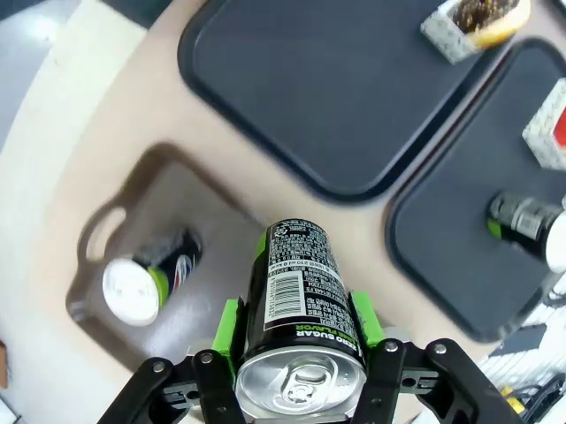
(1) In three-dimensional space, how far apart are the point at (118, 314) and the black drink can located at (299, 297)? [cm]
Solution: About 18.8 centimeters
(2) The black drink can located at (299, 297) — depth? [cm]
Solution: About 12.0 centimeters
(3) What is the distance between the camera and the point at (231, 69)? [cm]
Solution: About 28.6 centimeters
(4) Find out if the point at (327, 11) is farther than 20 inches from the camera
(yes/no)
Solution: No
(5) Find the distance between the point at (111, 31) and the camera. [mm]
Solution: About 276 millimeters
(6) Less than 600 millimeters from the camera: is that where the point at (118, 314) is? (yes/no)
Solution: Yes
